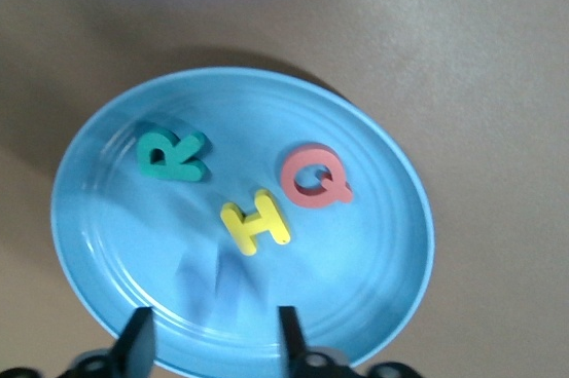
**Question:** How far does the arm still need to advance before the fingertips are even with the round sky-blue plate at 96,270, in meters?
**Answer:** About 0.073 m.

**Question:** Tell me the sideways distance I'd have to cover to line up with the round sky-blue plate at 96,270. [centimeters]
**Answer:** 7.5 cm to the left.

